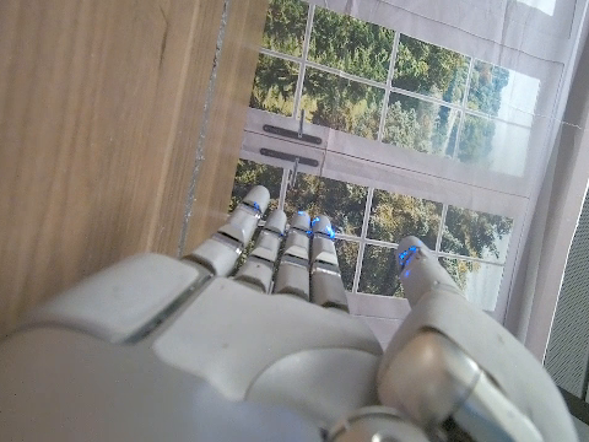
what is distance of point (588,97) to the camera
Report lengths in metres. 0.610 m.
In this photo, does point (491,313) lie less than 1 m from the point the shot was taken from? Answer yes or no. Yes.
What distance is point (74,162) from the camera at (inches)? 6.0 in.
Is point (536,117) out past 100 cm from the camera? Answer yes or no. No.
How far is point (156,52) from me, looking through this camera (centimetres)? 20.7 cm.
